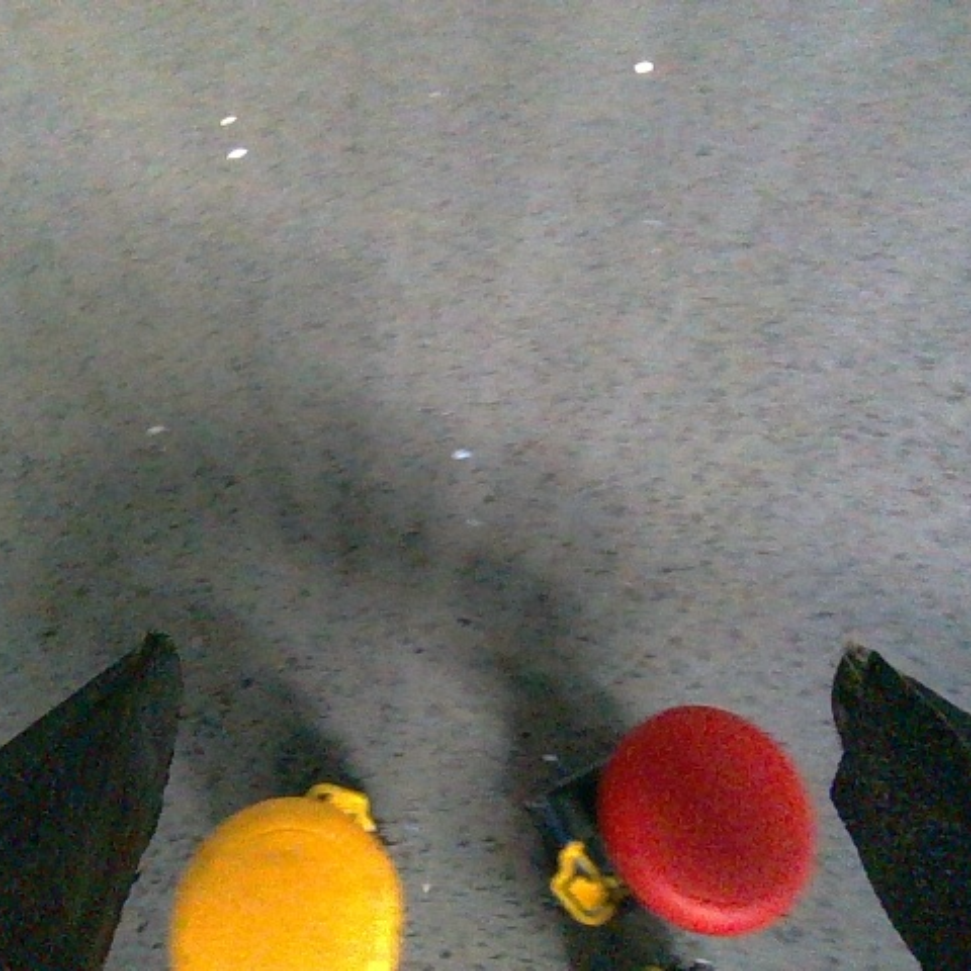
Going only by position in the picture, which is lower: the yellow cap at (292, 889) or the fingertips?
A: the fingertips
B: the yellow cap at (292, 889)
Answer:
B
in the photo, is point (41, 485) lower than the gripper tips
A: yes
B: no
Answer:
B
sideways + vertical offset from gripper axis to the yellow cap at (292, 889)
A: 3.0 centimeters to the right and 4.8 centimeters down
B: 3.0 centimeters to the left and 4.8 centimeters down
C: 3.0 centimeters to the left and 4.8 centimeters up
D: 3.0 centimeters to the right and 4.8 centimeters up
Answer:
B
